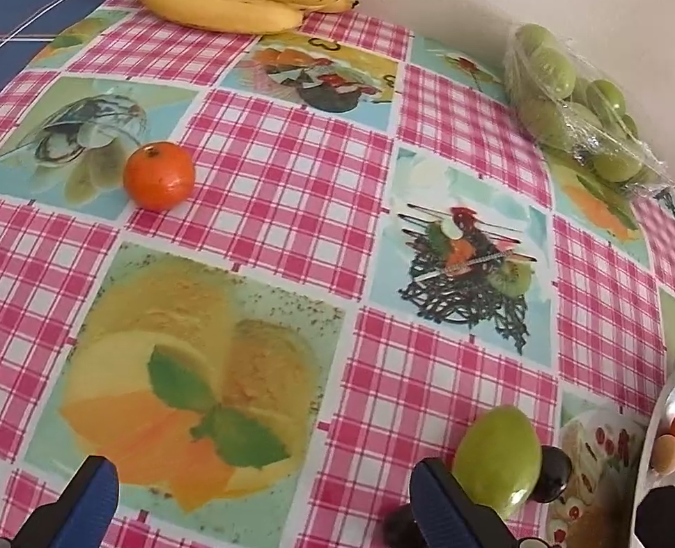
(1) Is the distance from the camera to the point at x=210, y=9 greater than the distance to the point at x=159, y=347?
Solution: Yes.
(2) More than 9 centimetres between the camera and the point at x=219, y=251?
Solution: Yes.
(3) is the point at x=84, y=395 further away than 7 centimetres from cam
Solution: Yes.
